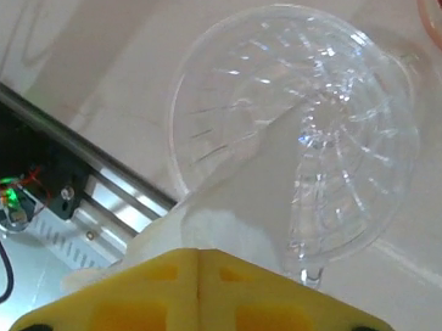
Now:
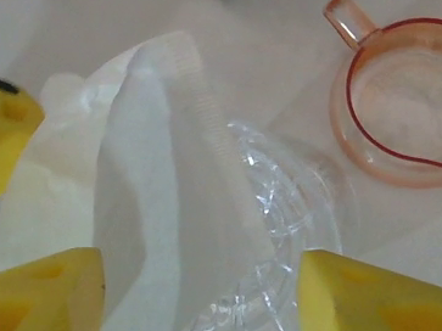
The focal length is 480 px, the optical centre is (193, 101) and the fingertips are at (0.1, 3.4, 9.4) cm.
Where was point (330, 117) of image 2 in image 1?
[418, 4]
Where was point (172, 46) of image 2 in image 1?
out of view
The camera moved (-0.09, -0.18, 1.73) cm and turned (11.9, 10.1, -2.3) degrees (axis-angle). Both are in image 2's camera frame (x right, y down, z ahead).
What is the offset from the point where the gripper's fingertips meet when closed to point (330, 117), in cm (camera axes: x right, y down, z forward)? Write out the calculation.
In image 1: (418, 4)
Lens distortion: small, but the shift is too small to rely on once the turn is undone
Depth ≈ 33.9 cm
Right of the camera = (x − centre x) × depth ÷ focal length = (330 − 193) × 33.9 ÷ 480 = 9.7 cm
Down from the camera = (y − centre y) × depth ÷ focal length = (117 − 101) × 33.9 ÷ 480 = 1.1 cm
From the fingertips = (right, down, depth) − fingertips = (9.7, 1.1, 33.9) − (0.1, 3.4, 9.4) = (9.6, -2.3, 24.5) cm
Between the fingers? no
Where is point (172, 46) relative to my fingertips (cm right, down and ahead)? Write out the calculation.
In image 1: out of view, so can't triangulate
Depth ≈ 15.3 cm
Right of the camera = (x − centre x) × depth ÷ focal length = (172 − 193) × 15.3 ÷ 480 = -0.7 cm
Down from the camera = (y − centre y) × depth ÷ focal length = (46 − 101) × 15.3 ÷ 480 = -1.8 cm
From the fingertips = (right, down, depth) − fingertips = (-0.7, -1.8, 15.3) − (0.1, 3.4, 9.4) = (-0.8, -5.2, 5.9) cm
Between the fingers? no
